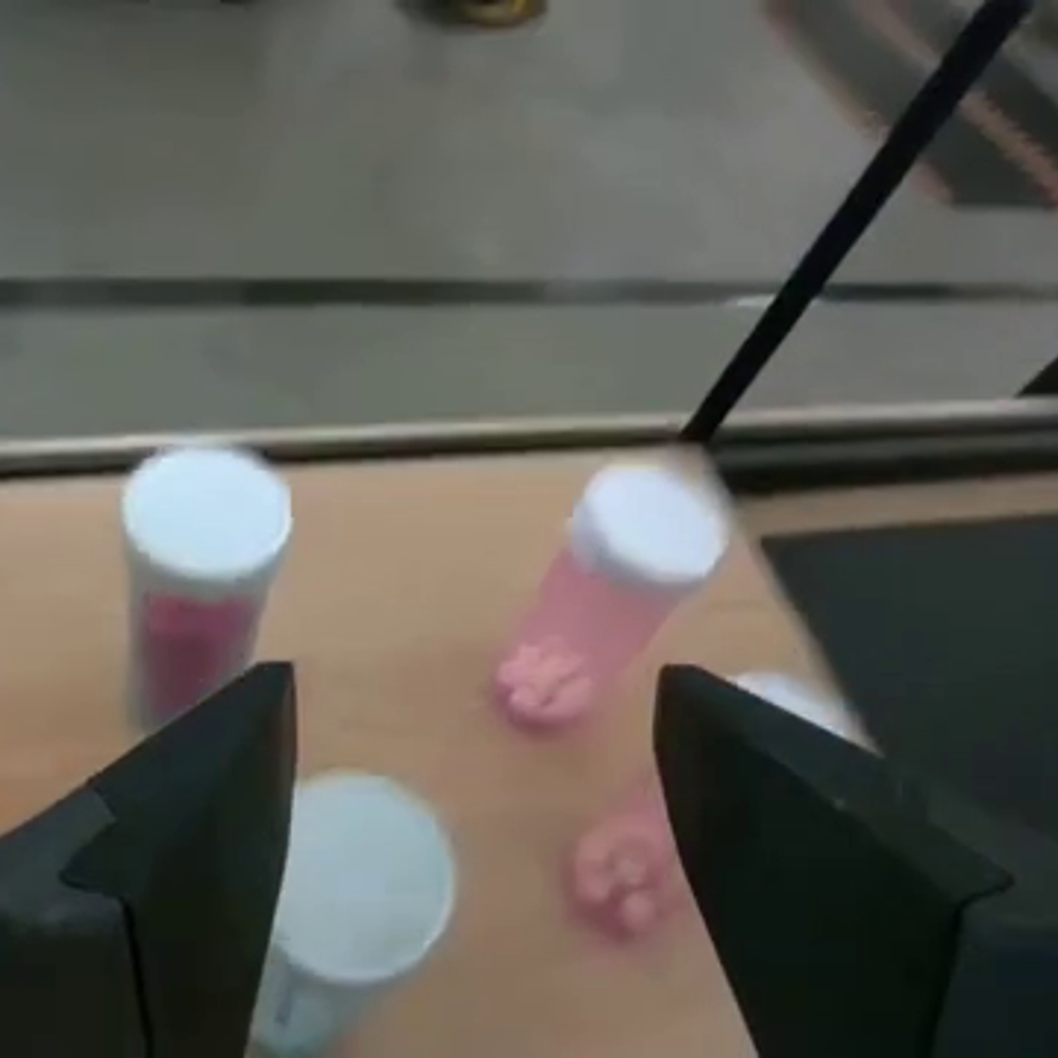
The span of the pink-pill bottle seen at (650,527) from edge to edge is 0.022 meters.
The pink-pill bottle seen at (650,527) lies at roughly 0.166 meters from the camera.
